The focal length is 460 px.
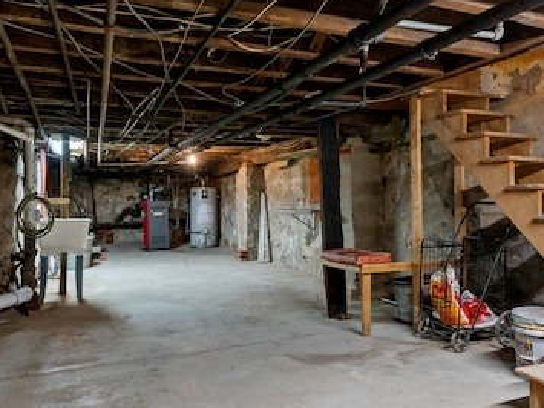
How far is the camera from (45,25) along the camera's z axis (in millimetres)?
2295

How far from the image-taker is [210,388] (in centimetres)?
264

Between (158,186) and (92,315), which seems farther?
(158,186)

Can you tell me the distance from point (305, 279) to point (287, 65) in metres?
3.86

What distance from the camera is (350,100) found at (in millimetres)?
4107

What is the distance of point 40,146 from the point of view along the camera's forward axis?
20.1 feet

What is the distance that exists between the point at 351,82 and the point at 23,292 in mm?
3780

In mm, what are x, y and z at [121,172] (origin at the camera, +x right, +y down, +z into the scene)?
(-3946, -838, 12409)

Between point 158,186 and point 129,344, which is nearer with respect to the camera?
point 129,344

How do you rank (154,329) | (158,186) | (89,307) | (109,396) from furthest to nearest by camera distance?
(158,186)
(89,307)
(154,329)
(109,396)

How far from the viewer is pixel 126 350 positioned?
3.40m

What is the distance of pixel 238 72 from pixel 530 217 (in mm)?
2108

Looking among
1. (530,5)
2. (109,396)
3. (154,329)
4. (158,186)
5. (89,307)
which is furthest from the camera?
(158,186)

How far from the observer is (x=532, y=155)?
3.42 m

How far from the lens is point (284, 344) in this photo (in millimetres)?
3449

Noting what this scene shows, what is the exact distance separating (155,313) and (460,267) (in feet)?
9.33

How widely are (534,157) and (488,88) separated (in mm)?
828

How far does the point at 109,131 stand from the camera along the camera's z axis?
544 centimetres

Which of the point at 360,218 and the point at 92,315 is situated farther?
the point at 360,218

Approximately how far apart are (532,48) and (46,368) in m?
3.74

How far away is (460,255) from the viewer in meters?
3.76

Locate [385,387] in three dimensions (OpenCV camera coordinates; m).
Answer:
(0.64, 1.02, 2.58)

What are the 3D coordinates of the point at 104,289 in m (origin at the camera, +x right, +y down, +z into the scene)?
(-2.10, 1.07, 5.96)
